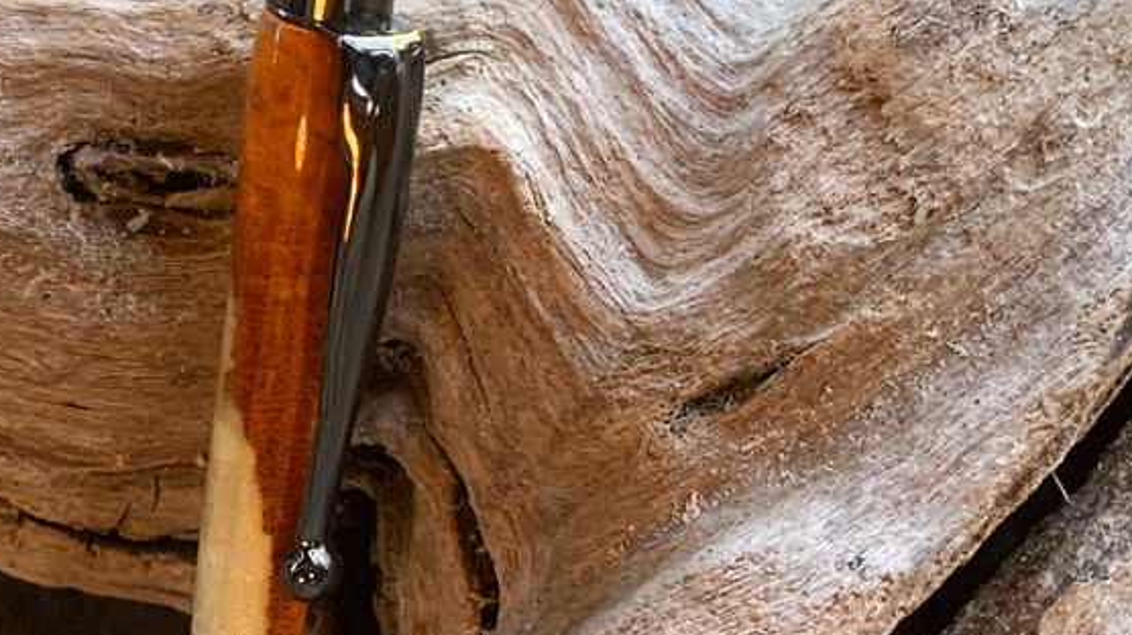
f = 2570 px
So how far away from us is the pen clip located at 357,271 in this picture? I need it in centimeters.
Roughly 22 cm
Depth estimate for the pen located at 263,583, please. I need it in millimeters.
Roughly 228 mm
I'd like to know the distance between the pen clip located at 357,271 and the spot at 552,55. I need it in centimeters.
Roughly 3 cm
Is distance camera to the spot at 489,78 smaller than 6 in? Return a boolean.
False
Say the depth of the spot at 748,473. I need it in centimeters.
Roughly 22 cm
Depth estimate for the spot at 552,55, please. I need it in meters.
Roughly 0.23 m
